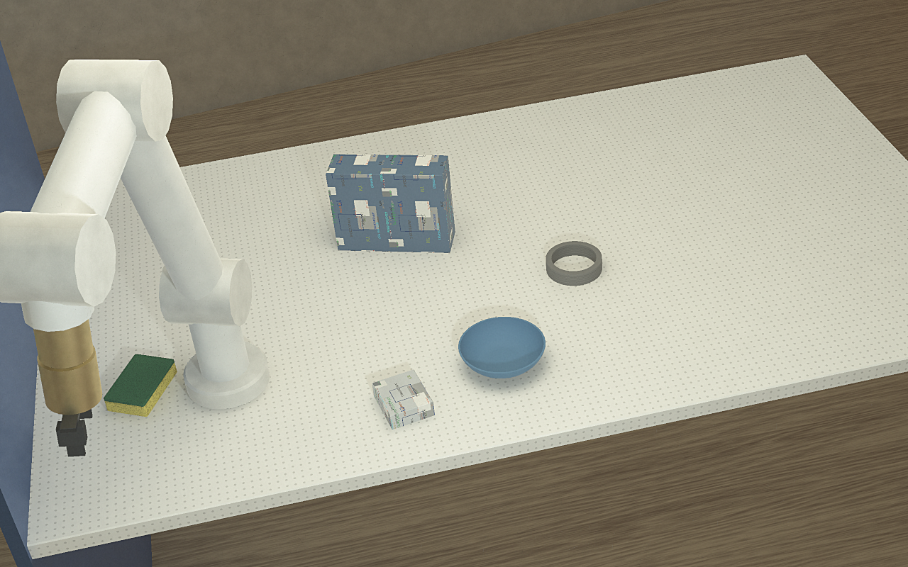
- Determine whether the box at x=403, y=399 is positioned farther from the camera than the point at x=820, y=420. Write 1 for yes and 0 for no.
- 0
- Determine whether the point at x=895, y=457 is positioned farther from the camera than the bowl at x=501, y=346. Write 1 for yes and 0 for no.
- 1
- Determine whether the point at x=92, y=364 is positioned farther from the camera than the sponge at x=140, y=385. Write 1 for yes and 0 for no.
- 0
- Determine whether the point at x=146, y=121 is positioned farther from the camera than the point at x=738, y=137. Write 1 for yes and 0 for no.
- 0
